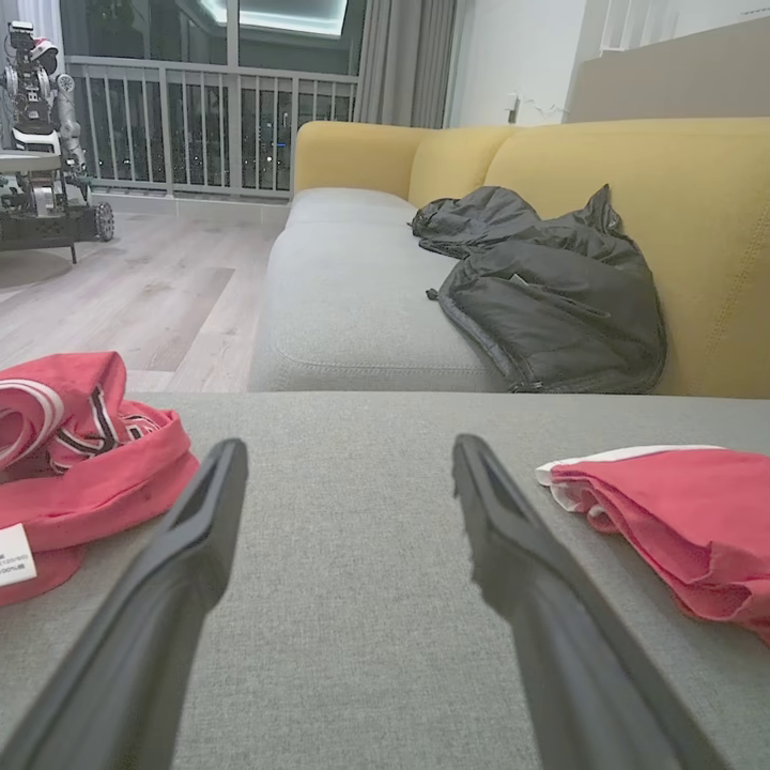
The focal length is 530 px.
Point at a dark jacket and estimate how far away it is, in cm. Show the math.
Pixel: (548, 287)
Opposite edges: (428, 291), (654, 289)
Size in pixels = sqrt((654 - 428)**2 + (291 - 289)**2) = 226 px
Physical size ~ 32.2 cm
Depth = focal length * physical size / size in pixels = 530 * 32.2 / 226 = 75.5 cm
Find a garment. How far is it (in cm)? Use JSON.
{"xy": [20, 447], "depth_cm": 27.7}
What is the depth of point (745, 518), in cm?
26.4
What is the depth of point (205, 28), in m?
3.369
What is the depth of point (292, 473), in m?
0.370
